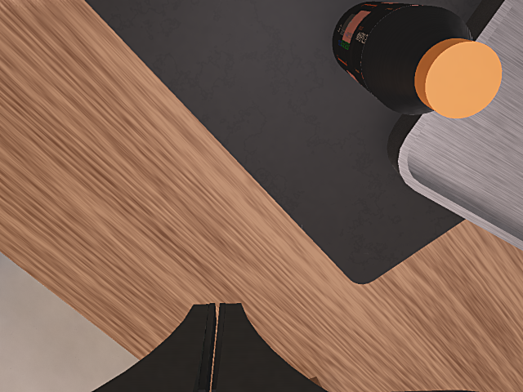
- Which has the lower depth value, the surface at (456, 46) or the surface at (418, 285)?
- Looks like the surface at (456, 46).
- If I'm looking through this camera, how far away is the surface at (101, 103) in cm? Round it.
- Estimated at 34 cm.
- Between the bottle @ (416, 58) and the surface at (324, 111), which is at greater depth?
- It's the surface at (324, 111).
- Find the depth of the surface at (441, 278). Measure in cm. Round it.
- Approximately 41 cm.
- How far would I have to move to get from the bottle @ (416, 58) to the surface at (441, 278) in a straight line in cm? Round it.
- approx 28 cm
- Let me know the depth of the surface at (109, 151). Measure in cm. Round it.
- Somewhere near 36 cm.
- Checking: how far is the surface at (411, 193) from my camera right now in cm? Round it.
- It's 38 cm away.
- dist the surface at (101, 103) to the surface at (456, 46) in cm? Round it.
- Somewhere around 26 cm.
